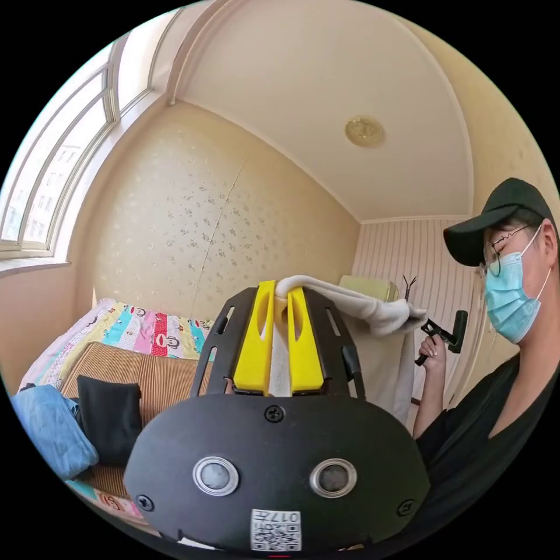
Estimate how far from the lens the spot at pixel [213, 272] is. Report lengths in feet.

5.4 ft

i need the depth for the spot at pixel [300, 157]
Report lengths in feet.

6.3 ft

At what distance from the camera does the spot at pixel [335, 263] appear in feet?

9.2 ft

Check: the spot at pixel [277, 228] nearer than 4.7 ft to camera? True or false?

false

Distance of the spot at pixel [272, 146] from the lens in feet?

5.6 ft

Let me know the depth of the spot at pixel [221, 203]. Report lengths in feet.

5.0 ft

